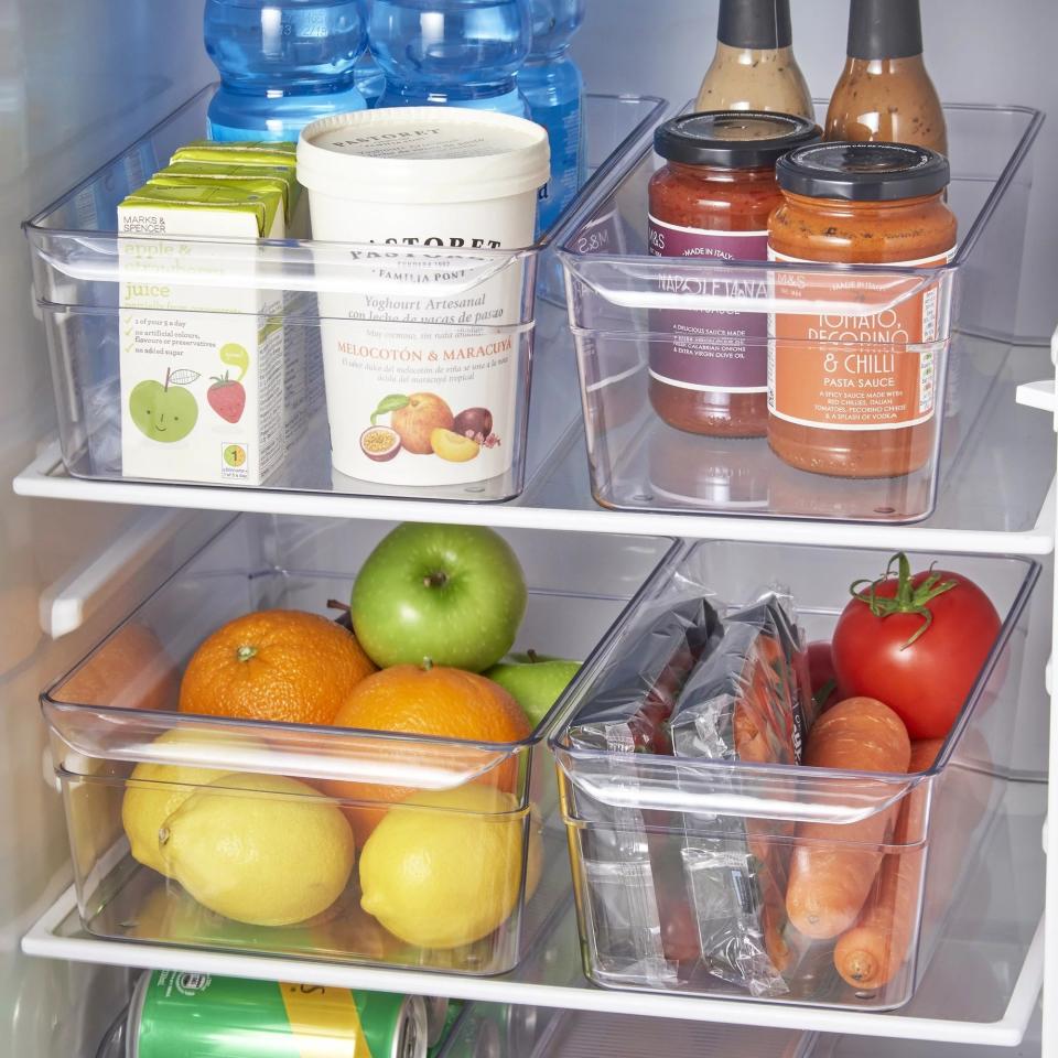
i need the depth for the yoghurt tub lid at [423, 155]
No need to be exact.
105 centimeters

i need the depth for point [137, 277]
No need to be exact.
106 centimeters

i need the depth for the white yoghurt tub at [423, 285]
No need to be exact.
103 centimeters

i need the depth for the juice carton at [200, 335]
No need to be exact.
106 centimeters

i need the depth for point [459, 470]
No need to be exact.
107 centimeters

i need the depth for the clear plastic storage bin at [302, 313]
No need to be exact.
106 centimeters

